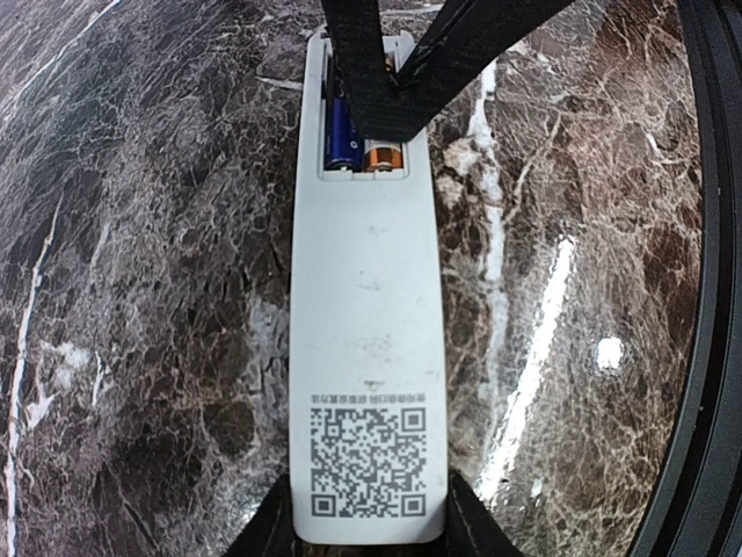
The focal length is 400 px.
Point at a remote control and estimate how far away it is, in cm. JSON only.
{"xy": [365, 337], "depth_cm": 8.7}
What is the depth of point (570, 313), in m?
0.11
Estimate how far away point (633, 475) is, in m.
0.09
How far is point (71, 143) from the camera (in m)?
0.14
